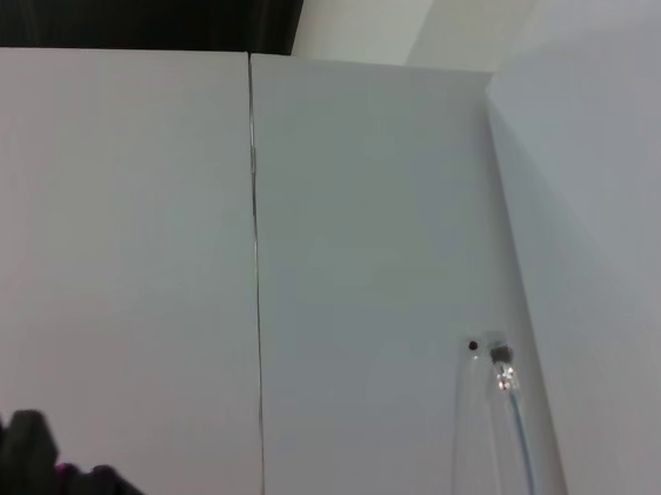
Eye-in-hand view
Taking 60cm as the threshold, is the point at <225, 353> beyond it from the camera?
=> yes
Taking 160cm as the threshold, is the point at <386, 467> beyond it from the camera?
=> no
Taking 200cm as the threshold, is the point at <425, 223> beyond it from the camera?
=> no
